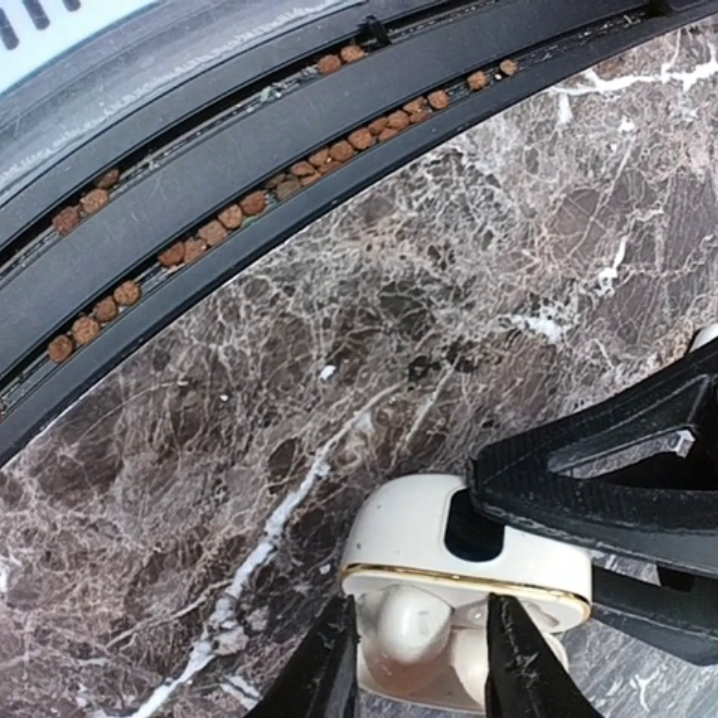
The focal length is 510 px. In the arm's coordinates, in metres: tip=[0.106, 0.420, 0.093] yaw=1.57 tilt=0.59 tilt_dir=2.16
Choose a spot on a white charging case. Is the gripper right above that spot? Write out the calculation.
White charging case: at (421, 594)
Going straight down, the gripper lands at: (422, 620)
Error right in the picture: about 0.000 m
Error up in the picture: about 0.006 m
Picture right, in the arm's axes = (cos(yaw), sin(yaw)) = (cos(1.57), sin(1.57)) = (0.001, 1.000)
Picture up, in the arm's axes = (-sin(yaw), cos(yaw)) = (-1.000, 0.001)
Move = error right * picture right + error up * picture up = 0.000 * (0.001, 1.000) + 0.006 * (-1.000, 0.001) = (-0.006, 0.000) m
New position = tip + move = (0.106, 0.420) + (-0.006, 0.000) = (0.100, 0.420) m
Length of the move = sqrt((-0.006)^2 + 0.000^2) = 0.006 m
Lined up (within 0.02 m)? 0.006 < 0.02, so yes
